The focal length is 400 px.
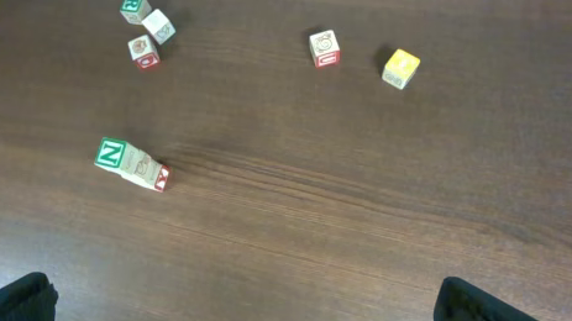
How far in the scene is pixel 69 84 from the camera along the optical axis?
55.4 centimetres

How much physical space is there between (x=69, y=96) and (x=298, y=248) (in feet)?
1.27

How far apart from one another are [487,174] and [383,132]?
0.398 ft

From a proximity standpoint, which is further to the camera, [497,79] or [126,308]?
[497,79]

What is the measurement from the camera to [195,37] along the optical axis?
0.56 m

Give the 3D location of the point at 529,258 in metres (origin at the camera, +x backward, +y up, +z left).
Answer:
(-0.449, -0.102, -0.252)

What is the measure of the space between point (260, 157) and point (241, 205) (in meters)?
0.06

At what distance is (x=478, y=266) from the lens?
45.1 cm

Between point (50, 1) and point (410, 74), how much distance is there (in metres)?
0.56

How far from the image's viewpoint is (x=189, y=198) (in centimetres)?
49.4

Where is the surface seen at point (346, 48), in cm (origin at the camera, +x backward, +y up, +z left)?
(-53.4, 14.7, -7.8)

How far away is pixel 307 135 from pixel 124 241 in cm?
26.5

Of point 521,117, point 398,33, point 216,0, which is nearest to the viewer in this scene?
point 521,117

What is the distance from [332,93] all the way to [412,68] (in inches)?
3.80

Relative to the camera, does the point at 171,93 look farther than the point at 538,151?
Yes

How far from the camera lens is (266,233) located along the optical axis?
0.48 meters

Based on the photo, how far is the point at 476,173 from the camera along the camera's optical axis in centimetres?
47.7

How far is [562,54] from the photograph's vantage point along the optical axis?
1.669 ft

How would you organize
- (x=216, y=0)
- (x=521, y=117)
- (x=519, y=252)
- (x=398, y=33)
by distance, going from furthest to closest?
(x=216, y=0), (x=398, y=33), (x=521, y=117), (x=519, y=252)

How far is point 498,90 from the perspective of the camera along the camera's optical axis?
1.649 feet

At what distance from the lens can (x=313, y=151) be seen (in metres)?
0.50

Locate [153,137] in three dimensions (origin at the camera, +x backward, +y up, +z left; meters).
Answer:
(-0.521, 0.030, 0.177)

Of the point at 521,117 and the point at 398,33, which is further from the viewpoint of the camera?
the point at 398,33
